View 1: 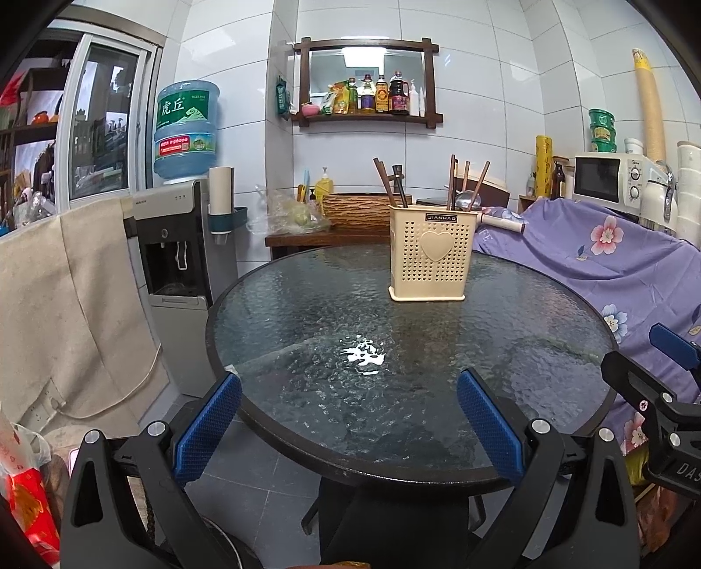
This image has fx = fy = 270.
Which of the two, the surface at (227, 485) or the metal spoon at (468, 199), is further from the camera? the surface at (227, 485)
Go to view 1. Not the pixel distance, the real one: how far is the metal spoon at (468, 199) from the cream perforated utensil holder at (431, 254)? 13.0 centimetres
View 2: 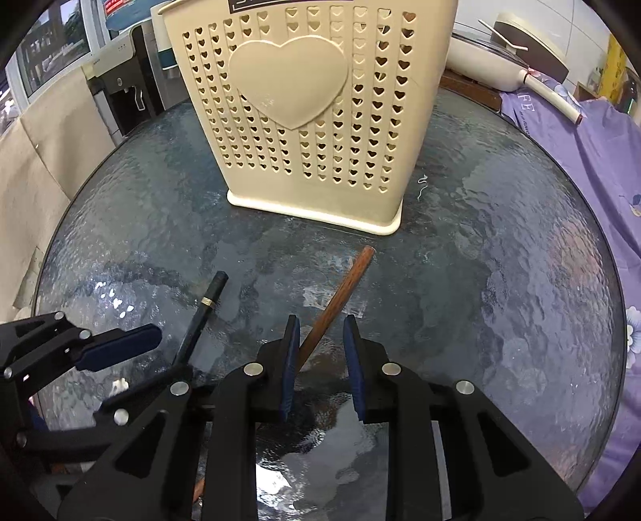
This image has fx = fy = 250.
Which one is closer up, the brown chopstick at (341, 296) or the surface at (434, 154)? the brown chopstick at (341, 296)
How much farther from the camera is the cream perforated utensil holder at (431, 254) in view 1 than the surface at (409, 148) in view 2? 31.0 centimetres
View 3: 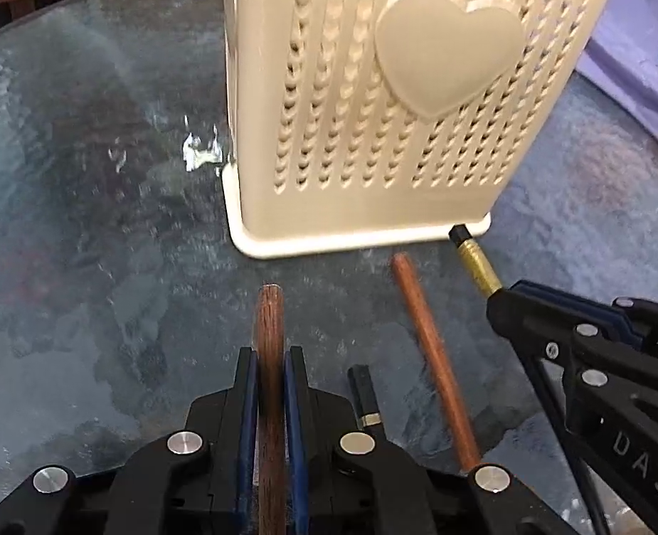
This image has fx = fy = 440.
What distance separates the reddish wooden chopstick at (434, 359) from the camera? 16.8 centimetres
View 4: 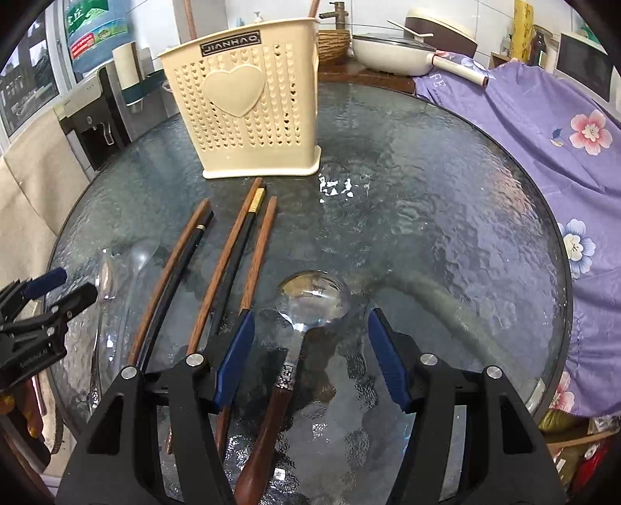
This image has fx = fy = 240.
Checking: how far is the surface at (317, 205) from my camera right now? 21.2 centimetres
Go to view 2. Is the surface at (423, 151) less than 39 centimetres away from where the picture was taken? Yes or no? yes
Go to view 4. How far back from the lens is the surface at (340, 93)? 43.1 centimetres
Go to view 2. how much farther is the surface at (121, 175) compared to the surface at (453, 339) 11.0 centimetres
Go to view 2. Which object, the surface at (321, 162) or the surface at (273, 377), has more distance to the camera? the surface at (321, 162)
